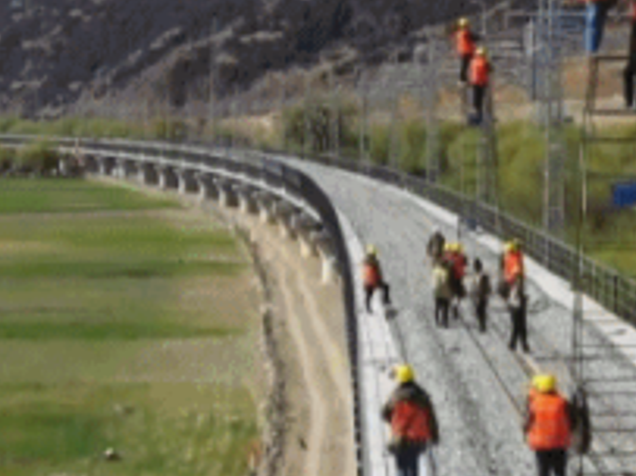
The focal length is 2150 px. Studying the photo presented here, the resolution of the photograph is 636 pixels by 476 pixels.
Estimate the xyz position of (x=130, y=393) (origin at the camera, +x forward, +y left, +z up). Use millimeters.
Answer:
(48711, 4243, -3497)

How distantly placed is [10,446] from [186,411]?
592cm

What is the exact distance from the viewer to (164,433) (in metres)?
43.5

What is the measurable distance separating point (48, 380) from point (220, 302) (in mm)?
19316

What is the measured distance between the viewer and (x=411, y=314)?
41820mm

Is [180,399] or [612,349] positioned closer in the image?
[612,349]

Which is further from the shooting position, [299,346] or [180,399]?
[299,346]

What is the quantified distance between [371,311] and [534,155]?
31.1 m

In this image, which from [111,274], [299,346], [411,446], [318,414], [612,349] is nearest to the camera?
[411,446]

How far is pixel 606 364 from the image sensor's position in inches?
1289

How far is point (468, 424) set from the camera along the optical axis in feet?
93.4

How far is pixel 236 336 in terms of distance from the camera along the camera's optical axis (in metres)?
60.4

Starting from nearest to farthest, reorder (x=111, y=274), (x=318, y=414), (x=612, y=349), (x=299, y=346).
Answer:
(x=612, y=349) < (x=318, y=414) < (x=299, y=346) < (x=111, y=274)

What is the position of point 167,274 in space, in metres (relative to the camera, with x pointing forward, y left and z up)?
(79.00, 5.51, -1.32)

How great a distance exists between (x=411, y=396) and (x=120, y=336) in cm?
3842

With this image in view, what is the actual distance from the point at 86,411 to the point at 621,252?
15.9 meters

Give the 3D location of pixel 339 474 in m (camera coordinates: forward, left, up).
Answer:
(38.65, -0.39, -4.23)

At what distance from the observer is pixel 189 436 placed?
43.2 m

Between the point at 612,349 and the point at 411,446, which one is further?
the point at 612,349

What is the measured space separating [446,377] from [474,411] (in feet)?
11.3

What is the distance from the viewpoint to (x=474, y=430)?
2803 cm

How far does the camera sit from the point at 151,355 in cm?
5573

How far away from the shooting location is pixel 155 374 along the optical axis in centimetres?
5208
